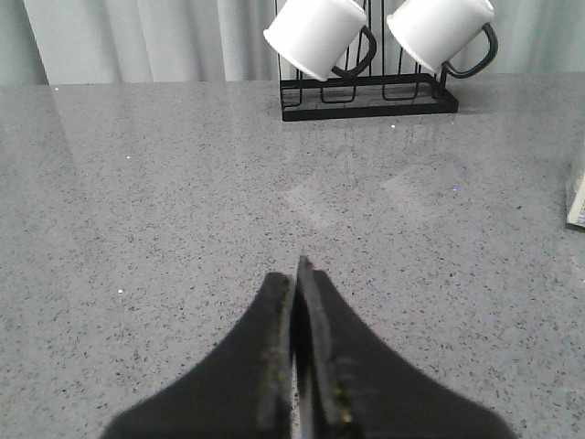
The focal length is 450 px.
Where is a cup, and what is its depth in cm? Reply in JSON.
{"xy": [312, 32], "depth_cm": 48.8}
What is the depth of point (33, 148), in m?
0.524
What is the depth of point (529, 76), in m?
0.688
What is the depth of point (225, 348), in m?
0.079
